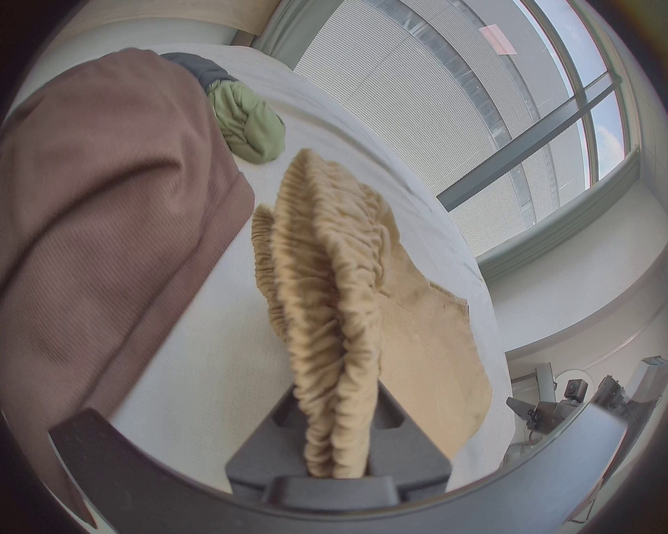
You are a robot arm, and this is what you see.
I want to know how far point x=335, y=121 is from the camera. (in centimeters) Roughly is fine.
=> The camera is 42cm from point x=335, y=121.
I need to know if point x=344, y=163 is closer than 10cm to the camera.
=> No
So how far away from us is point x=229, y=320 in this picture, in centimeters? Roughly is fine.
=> 10cm or so.
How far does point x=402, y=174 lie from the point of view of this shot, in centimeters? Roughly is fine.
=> Close to 60cm.
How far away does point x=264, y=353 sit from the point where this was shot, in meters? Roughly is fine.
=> Looks like 0.11m.
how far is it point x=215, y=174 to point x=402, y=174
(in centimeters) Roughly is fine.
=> Around 66cm.
